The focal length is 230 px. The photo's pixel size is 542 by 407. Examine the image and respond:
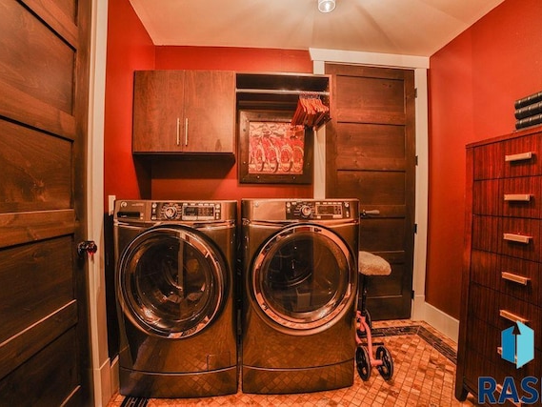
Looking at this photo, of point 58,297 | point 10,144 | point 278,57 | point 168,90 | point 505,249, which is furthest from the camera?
point 278,57

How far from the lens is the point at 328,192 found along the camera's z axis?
210cm

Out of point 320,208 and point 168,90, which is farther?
point 168,90

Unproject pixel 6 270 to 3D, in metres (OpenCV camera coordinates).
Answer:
(-0.93, 0.23, 0.73)

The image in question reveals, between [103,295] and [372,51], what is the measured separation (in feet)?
9.45

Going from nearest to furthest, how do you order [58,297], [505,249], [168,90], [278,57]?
1. [58,297]
2. [505,249]
3. [168,90]
4. [278,57]

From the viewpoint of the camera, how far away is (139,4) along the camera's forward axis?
62.9 inches

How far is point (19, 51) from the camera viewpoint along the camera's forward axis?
771 millimetres

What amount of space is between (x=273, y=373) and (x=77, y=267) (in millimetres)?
1210

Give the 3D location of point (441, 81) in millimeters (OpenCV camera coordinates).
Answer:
(1534, -1105, 2143)

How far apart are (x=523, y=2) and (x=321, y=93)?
1.34 meters

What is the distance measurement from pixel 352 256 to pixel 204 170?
4.78ft

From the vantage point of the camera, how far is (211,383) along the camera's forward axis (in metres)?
1.28

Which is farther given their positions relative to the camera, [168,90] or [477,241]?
[168,90]

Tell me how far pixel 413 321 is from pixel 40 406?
267 cm

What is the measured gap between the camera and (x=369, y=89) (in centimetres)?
218

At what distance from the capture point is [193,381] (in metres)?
1.26

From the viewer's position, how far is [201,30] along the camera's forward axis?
187 centimetres

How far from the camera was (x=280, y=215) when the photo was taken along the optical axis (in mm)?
1264

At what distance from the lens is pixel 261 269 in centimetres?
125

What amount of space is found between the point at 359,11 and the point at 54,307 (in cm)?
260

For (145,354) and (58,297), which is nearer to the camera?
(58,297)

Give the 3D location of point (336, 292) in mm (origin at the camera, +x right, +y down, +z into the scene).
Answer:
(379, 521, 1348)
